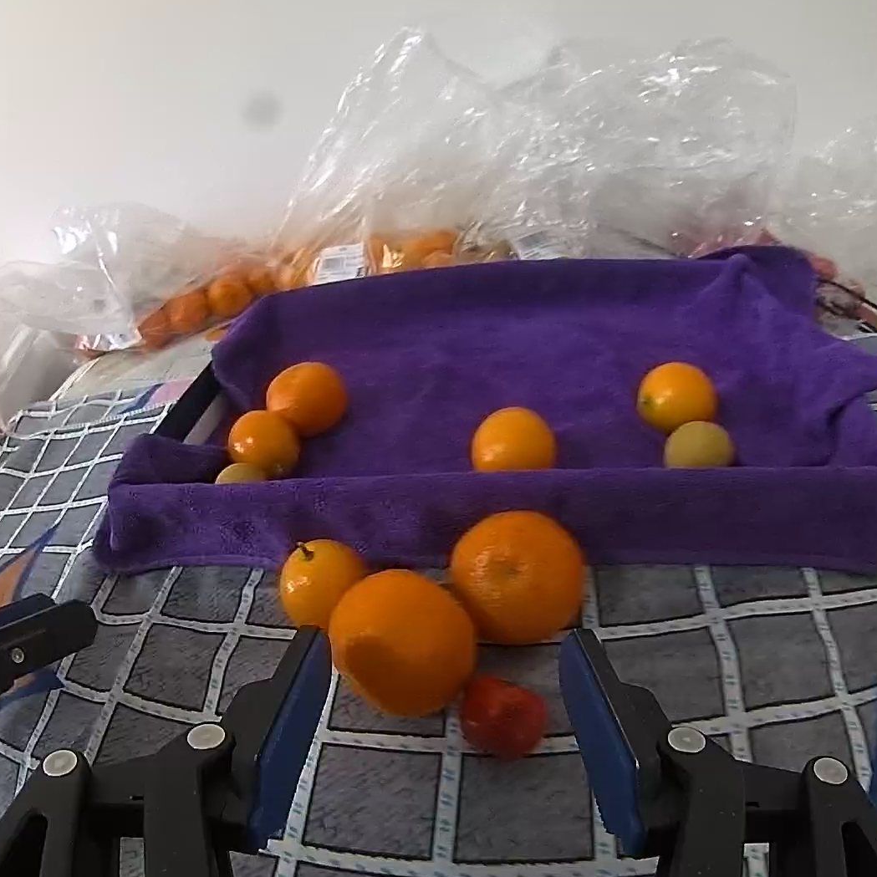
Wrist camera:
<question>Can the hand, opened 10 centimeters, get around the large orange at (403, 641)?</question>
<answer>Yes.</answer>
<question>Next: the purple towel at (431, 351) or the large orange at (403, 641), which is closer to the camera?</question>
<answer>The large orange.</answer>
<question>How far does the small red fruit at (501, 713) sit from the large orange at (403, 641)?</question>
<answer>Approximately 3.2 centimeters.</answer>
